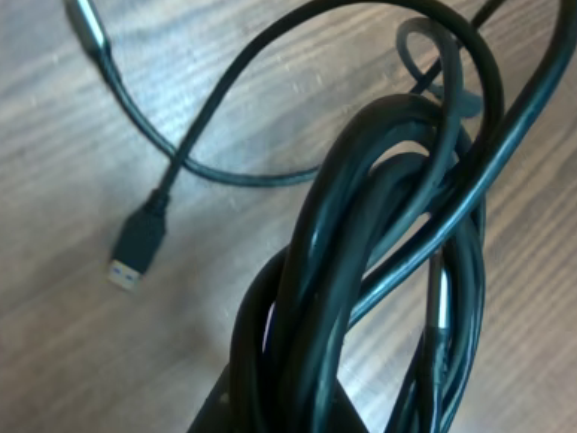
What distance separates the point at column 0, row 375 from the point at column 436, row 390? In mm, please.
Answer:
172
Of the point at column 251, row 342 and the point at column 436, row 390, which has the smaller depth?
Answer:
point at column 251, row 342
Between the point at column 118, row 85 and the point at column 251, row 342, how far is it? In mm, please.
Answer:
159
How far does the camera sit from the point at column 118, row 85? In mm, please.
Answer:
206
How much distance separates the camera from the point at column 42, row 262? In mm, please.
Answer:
200
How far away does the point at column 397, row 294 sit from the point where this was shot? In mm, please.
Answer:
248
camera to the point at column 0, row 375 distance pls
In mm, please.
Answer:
196
